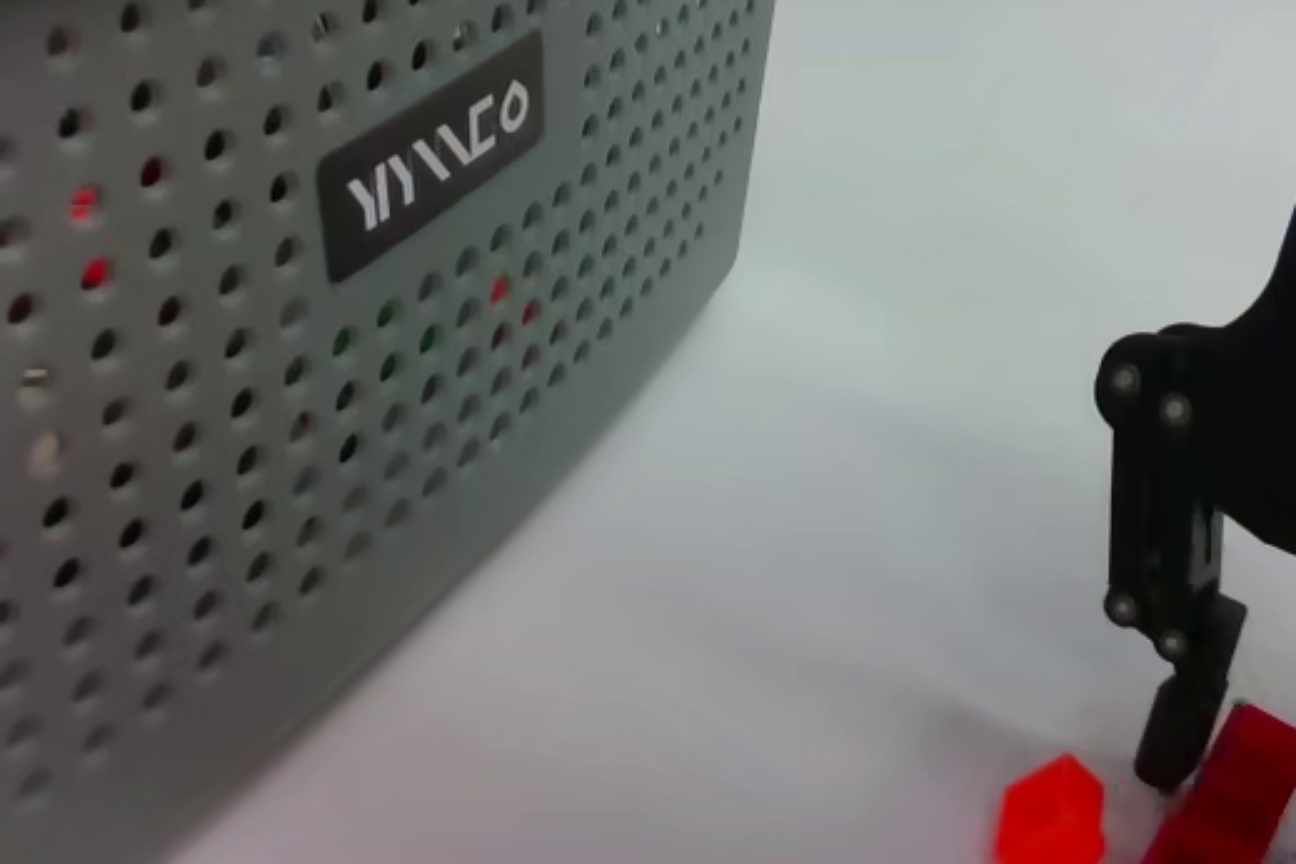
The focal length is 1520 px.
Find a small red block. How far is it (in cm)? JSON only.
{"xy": [1052, 820], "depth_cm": 25.9}
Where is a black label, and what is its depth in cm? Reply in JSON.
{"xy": [413, 166], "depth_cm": 23.4}
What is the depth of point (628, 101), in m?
0.297
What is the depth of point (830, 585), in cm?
31.7
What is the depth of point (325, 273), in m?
0.223
